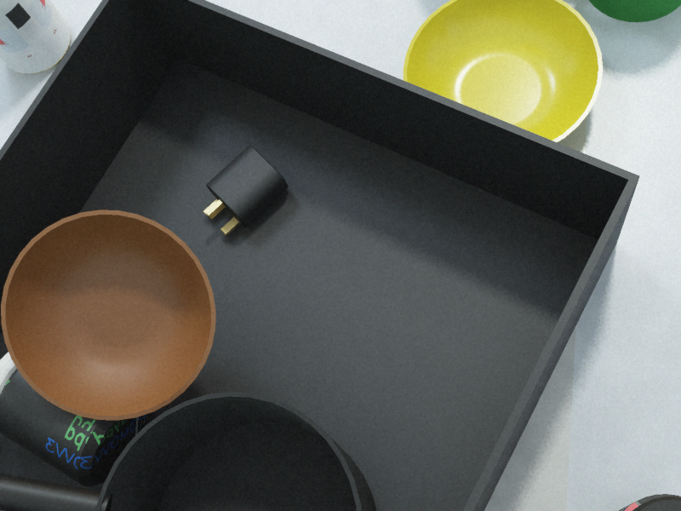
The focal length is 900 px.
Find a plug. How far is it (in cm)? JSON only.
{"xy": [245, 188], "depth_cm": 68.6}
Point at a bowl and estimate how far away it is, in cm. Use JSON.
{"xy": [108, 315], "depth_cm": 63.0}
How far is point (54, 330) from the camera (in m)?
0.62
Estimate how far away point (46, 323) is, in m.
0.62
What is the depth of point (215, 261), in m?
0.71
